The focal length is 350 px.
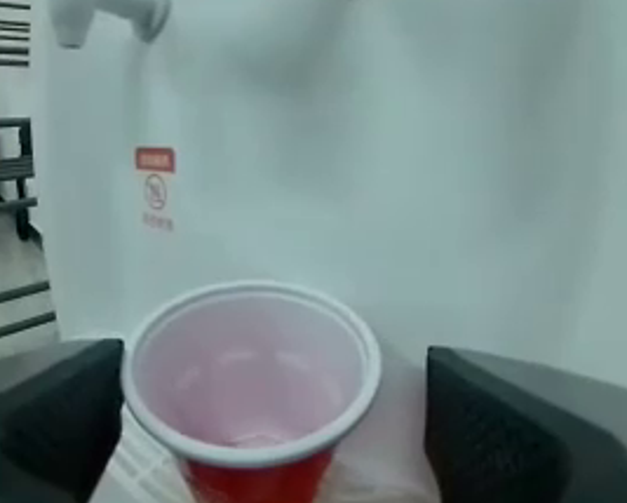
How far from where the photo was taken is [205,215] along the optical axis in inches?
6.05

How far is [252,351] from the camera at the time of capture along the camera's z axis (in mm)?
102

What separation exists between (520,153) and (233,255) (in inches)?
4.49

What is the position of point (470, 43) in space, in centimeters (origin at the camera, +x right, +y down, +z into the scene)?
(4.5, -5.6, 8.5)

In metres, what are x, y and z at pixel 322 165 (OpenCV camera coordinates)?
(0.004, -0.029, 0.120)

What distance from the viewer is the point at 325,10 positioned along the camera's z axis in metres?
0.102

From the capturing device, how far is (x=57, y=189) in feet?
0.674

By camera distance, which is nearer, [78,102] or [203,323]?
[203,323]

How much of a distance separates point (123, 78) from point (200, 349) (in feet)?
0.488

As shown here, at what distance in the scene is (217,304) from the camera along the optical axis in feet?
0.314

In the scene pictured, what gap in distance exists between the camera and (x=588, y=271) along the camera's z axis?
0.290 ft

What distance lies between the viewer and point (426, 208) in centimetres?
10.7

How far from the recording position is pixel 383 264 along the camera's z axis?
119 millimetres

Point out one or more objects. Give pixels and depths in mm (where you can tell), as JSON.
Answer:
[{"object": "tall white water dispenser", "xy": [513, 57]}, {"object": "small red plastic cup", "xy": [252, 384], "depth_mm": 104}]

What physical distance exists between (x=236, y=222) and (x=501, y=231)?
3.91 inches

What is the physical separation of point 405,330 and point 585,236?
0.063 m

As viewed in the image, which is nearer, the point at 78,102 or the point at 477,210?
the point at 477,210

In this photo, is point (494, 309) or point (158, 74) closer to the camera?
point (494, 309)
